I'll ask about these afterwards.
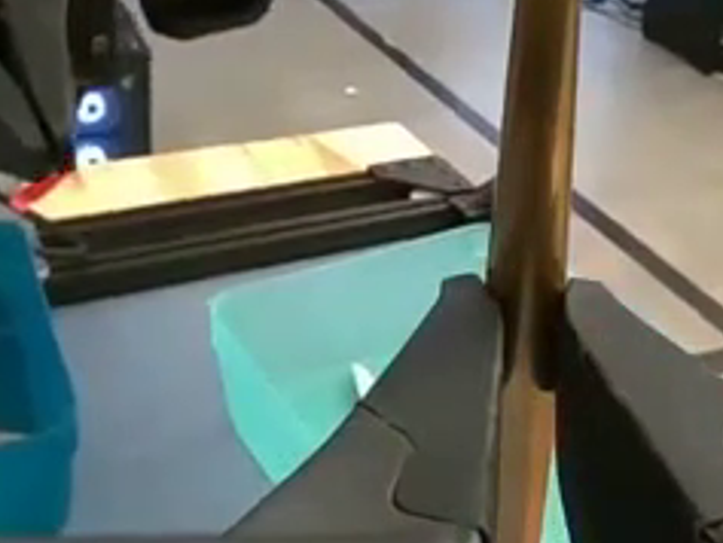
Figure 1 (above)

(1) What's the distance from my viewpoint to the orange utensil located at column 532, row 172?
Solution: 0.3 ft
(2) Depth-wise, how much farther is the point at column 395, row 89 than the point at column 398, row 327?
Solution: 8.7 ft
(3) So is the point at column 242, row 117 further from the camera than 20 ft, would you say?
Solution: no
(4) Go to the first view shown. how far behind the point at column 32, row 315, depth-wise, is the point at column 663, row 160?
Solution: 7.6 ft
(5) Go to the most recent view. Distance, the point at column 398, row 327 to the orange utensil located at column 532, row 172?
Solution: 1.6 ft
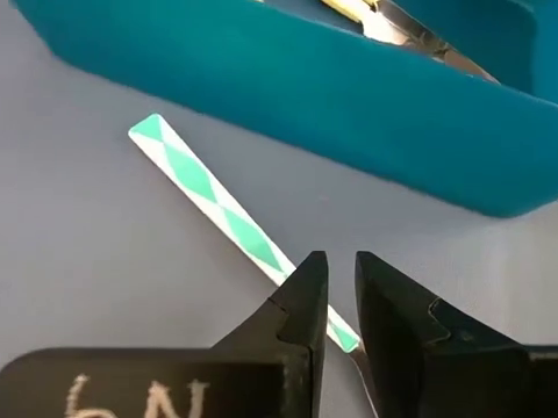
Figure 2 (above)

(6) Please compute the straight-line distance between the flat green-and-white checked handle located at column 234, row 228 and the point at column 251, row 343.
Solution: 0.3 ft
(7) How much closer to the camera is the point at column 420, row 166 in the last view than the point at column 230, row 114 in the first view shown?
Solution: 9.3 ft
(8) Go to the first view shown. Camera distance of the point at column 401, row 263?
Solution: 1.8 ft
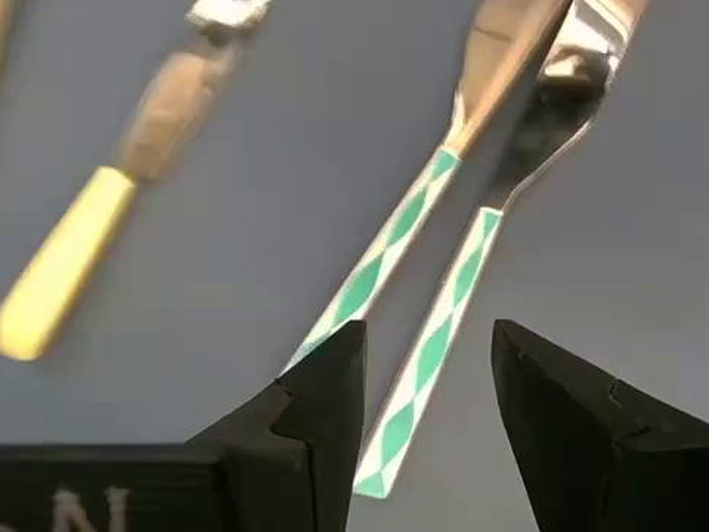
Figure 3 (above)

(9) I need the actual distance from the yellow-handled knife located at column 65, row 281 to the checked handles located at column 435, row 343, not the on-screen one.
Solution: 0.5 ft
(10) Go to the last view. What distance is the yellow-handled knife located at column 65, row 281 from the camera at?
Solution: 0.6 ft
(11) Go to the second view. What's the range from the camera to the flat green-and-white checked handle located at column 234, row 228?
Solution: 0.5 ft
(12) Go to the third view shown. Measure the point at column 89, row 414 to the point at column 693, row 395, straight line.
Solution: 0.8 ft
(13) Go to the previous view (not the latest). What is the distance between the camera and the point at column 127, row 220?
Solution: 0.5 ft
